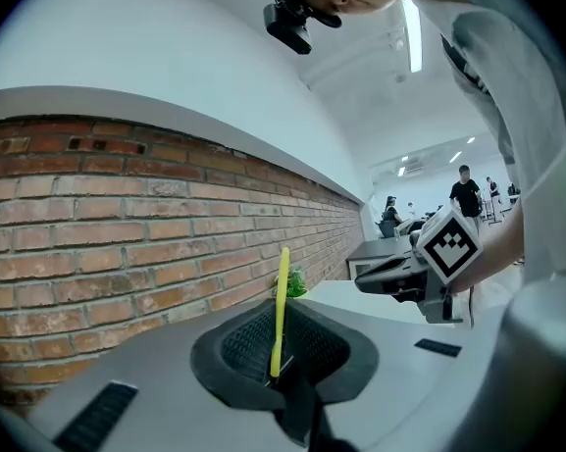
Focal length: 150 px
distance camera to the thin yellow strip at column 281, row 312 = 9.8 centimeters
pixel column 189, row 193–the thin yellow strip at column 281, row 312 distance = 45.4 centimeters
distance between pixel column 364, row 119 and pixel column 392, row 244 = 264.0 centimeters
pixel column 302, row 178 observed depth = 101.9 centimeters
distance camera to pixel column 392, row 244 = 158.3 centimeters
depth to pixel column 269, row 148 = 57.6 centimeters
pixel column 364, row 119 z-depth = 248.2 centimeters
